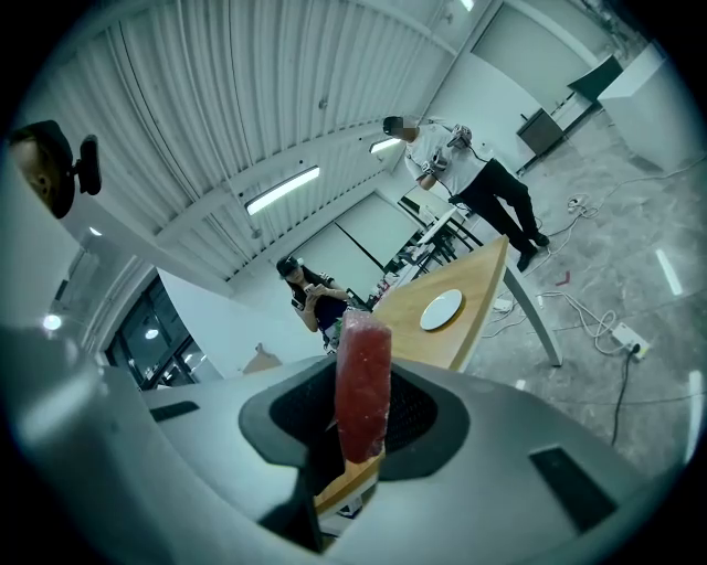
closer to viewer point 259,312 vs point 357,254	point 259,312
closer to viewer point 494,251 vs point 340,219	point 494,251
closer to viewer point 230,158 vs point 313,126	point 230,158
